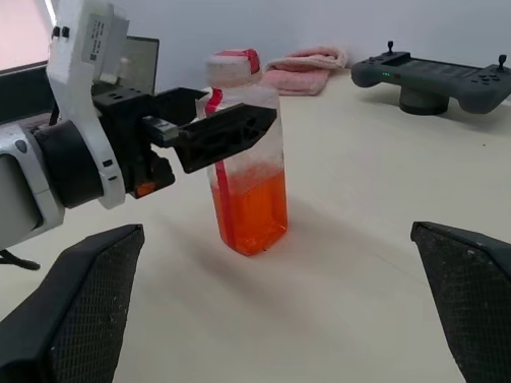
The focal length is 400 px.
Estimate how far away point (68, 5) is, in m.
0.21
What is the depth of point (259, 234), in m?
0.35
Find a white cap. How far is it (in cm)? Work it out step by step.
Location: (231, 67)
Opposite edges: (207, 71), (259, 64)
Size in the image = √((259 - 207)² + (71 - 64)²) = 52 px
Real size ≈ 3.9 cm
Distance from the camera = focal length · real size / size in the image = 400 · 3.9 / 52 = 30.0 cm
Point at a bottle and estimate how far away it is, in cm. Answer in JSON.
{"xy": [247, 183], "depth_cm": 31.8}
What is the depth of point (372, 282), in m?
0.29
